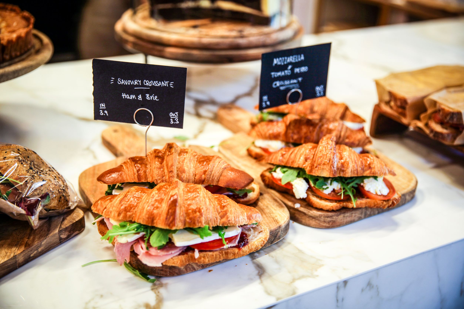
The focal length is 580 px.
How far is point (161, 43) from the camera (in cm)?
88.5
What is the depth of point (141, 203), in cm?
57.8
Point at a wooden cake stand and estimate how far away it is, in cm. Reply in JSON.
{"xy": [202, 38], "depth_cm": 87.5}
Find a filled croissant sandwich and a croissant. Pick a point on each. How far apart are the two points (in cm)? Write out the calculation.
Filled croissant sandwich: pixel (176, 226), depth ≈ 56.0 cm
Croissant: pixel (175, 206), depth ≈ 56.9 cm
Offset across the image ≈ 1.9 cm
Depth offset = 56.9 - 56.0 = 0.9 cm
Total distance = sqrt(offset across the image^2 + depth offset^2) = sqrt(1.9^2 + 0.9^2) = 2.1 cm
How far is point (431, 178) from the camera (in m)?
0.792
